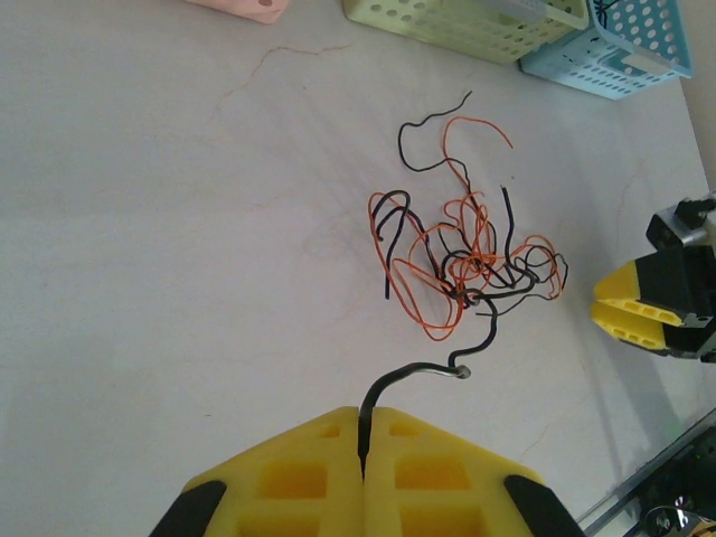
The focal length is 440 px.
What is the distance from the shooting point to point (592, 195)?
1.598 feet

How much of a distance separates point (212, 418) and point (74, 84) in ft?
0.638

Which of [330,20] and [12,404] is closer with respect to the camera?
[12,404]

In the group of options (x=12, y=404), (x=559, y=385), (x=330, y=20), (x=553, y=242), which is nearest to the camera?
(x=12, y=404)

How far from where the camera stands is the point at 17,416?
0.646ft

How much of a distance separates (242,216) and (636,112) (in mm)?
568

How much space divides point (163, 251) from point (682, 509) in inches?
21.20

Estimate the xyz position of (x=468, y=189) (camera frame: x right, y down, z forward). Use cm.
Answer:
(9.5, -6.8, 38.0)

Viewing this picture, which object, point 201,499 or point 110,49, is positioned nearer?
point 201,499

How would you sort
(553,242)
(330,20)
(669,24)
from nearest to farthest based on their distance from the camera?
(330,20), (553,242), (669,24)

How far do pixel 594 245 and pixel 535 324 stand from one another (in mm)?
142

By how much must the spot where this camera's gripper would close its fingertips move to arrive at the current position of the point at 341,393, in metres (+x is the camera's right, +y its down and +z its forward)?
(-0.012, 0.046, 0.190)

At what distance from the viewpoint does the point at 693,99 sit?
69.7 cm

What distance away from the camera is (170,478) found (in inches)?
8.83

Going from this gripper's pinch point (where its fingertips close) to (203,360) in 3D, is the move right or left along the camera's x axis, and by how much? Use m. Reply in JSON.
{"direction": "left", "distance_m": 0.088}

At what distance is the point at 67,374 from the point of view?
209 mm

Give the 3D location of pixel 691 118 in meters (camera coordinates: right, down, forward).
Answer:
(0.537, -0.242, 0.701)

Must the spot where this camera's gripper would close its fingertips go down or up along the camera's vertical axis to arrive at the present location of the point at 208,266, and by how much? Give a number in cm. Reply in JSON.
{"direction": "up", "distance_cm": 3.6}

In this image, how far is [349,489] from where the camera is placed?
6.3 cm

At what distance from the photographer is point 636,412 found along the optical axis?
1.502 feet

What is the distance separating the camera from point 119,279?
22.8 centimetres

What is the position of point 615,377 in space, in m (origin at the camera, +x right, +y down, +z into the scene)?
(0.265, 0.113, 0.449)

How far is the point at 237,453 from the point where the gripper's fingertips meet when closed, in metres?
0.179

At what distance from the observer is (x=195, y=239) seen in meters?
0.252

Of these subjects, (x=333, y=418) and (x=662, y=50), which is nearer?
(x=333, y=418)

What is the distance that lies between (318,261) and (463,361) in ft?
0.471

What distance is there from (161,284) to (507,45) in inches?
14.10
